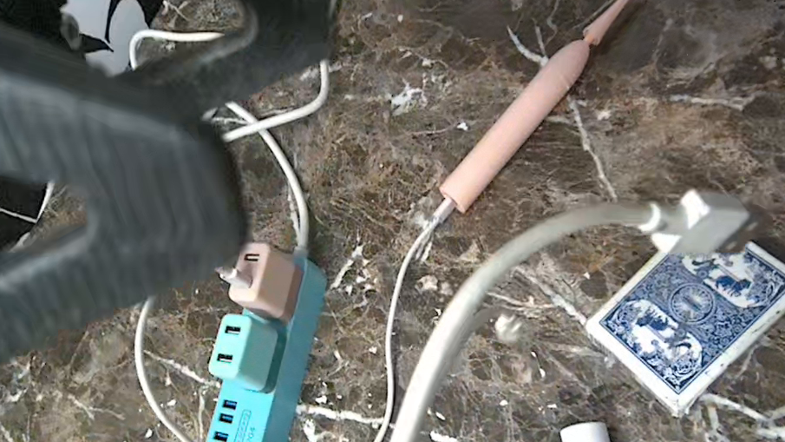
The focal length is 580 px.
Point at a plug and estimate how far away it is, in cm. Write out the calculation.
Position in the image: (245, 344)
Endpoints: (215, 340), (276, 358)
Apparent size = √((276 - 215)² + (358 - 340)²) = 64 px
Physical size ≈ 4.2 cm
Distance from the camera = focal length × physical size / apparent size = 580 × 4.2 / 64 = 38.1 cm
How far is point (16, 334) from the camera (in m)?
0.067
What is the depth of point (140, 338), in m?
0.524
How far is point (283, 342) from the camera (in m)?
0.417
